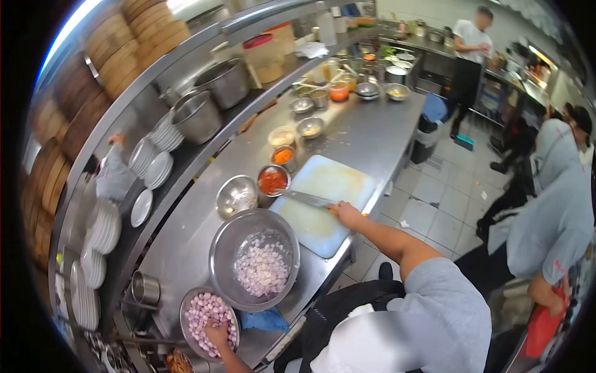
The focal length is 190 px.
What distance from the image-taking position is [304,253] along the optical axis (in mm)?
701

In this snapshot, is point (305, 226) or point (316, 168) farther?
point (316, 168)

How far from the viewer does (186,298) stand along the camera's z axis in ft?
1.790

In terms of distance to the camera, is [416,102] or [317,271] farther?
[416,102]

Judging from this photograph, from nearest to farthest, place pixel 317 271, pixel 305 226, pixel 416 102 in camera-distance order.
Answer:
1. pixel 317 271
2. pixel 305 226
3. pixel 416 102

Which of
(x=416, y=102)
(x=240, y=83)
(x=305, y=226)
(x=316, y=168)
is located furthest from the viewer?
(x=416, y=102)

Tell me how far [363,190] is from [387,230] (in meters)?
0.297

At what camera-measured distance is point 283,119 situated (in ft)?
3.979

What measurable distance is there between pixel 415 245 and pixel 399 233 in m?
0.070

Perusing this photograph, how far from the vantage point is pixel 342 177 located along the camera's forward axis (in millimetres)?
787

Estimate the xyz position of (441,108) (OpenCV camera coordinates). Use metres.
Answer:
(1.084, -0.642, 1.293)

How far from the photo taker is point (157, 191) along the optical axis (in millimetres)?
364

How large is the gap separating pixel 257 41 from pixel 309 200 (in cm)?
61.8

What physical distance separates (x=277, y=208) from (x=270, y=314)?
0.438 m

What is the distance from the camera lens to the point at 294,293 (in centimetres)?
65.2

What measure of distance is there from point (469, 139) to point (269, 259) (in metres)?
2.261

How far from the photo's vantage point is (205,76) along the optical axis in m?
0.450

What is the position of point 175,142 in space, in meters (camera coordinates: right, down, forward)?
(-0.390, -0.114, 0.420)

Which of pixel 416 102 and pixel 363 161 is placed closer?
pixel 363 161

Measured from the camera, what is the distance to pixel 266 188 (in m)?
0.865

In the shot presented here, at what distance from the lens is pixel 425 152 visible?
1674mm

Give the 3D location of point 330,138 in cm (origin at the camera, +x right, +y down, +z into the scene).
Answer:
(7.8, -23.3, 98.6)

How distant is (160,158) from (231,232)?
0.424m
